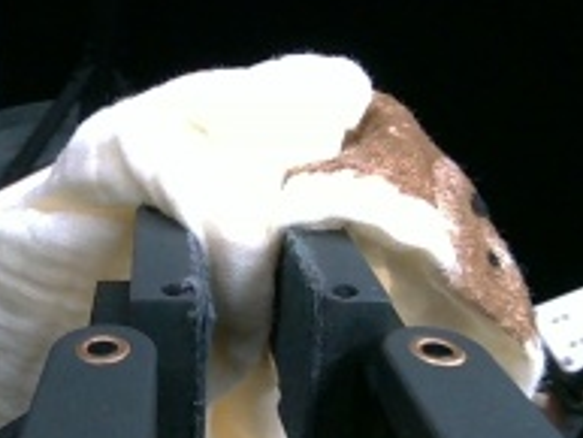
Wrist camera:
Q: i need the depth for the surface at (x=502, y=185)
(in meters) Reply in plain English.
A: The camera is 1.37 m from the surface at (x=502, y=185).
Q: What's the distance between the surface at (x=427, y=101) and the surface at (x=170, y=137) in meters? Reply in plain English.
A: I get 1.33 m.
Q: How far from the camera would you say the surface at (x=170, y=137) is in meters? Reply in plain English.
A: The surface at (x=170, y=137) sits about 0.10 m away.
Q: What is the distance between the camera and the surface at (x=439, y=110) in meters? Reply in plain English.
A: Around 1.38 m.
Q: Assess if the surface at (x=134, y=25) is at a larger distance from the camera than the surface at (x=158, y=243).
A: Yes
Q: I want to know how far the surface at (x=270, y=46) is from the camera. (in meters) Reply in plain English.
A: Depth: 1.51 m.
